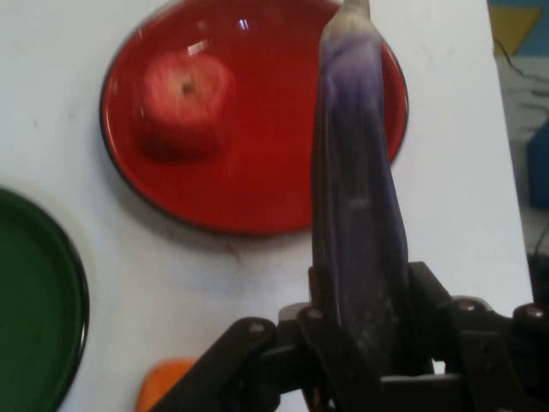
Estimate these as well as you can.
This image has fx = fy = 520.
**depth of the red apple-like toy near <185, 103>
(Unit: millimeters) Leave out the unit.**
383

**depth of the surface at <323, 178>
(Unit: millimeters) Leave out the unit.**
174

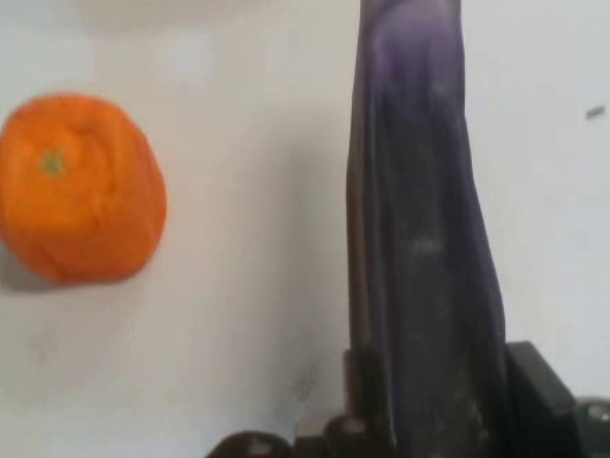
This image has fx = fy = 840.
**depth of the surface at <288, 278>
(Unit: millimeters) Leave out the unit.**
319

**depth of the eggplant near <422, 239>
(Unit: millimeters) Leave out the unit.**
175

